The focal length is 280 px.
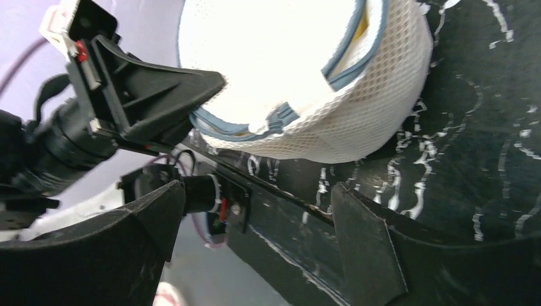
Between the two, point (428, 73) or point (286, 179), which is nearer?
point (428, 73)

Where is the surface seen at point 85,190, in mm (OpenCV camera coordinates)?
(-423, 80, 624)

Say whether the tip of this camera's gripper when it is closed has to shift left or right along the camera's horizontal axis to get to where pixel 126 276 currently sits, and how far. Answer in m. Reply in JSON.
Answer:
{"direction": "left", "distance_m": 0.038}

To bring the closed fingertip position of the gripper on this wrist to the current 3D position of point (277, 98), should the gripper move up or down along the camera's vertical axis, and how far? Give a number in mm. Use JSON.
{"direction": "up", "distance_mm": 52}

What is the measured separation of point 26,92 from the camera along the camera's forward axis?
0.531 meters

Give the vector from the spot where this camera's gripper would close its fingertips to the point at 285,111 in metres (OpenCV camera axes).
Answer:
(0.016, -0.043, 0.006)

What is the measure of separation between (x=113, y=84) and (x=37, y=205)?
0.520ft

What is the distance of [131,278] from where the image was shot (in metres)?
0.089

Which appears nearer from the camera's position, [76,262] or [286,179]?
[76,262]

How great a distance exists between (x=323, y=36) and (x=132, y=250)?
13.3cm

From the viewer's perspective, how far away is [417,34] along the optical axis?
154 millimetres

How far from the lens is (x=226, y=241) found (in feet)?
1.525

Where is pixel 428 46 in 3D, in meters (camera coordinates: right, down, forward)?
(0.102, -0.071, 0.178)

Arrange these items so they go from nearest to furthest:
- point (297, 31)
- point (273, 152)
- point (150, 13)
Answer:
point (297, 31)
point (273, 152)
point (150, 13)

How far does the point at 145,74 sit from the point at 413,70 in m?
0.195

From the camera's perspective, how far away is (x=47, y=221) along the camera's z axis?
408 mm

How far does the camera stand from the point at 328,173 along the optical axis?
28.1cm

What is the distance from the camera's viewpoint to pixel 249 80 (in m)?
0.192

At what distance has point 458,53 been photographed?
186mm

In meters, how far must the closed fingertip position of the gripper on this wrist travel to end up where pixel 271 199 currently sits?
0.219

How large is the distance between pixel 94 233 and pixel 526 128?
21.7 centimetres

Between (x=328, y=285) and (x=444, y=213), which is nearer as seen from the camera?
(x=444, y=213)

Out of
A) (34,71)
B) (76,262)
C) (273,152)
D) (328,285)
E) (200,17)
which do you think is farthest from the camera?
(34,71)

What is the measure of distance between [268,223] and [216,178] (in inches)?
5.58

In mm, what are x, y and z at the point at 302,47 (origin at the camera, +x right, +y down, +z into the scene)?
(18, -63, 161)

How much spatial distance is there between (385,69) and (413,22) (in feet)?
0.093

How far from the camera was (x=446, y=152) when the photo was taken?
0.632 ft
